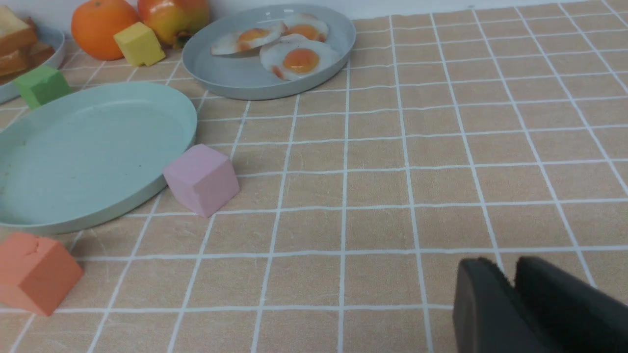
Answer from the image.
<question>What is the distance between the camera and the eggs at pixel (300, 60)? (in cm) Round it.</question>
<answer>46 cm.</answer>
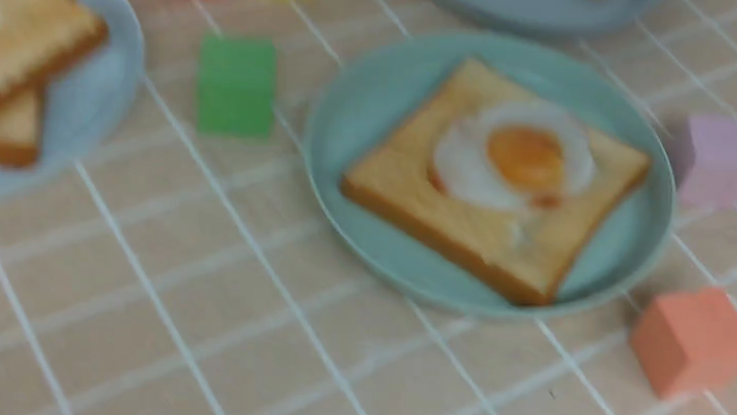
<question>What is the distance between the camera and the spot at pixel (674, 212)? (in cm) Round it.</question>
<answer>48 cm.</answer>
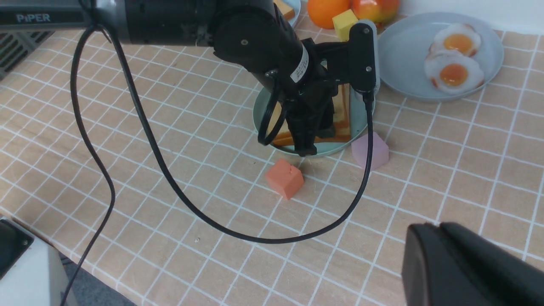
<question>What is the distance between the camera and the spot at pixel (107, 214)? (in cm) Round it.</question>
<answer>58 cm.</answer>
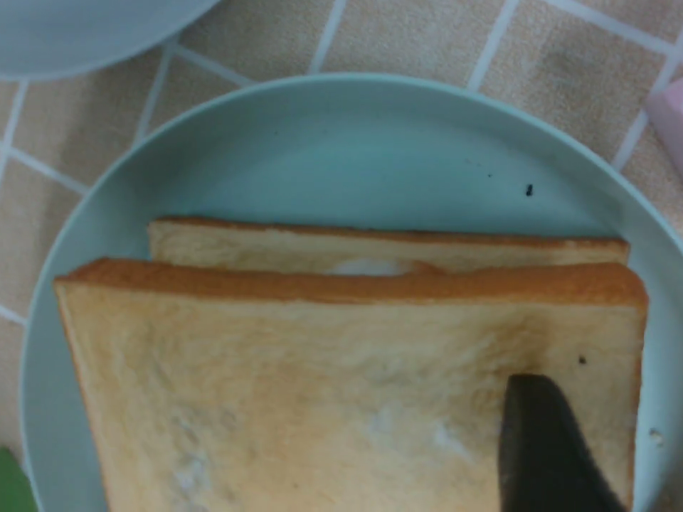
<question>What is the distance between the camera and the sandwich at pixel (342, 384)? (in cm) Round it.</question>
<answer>13 cm.</answer>
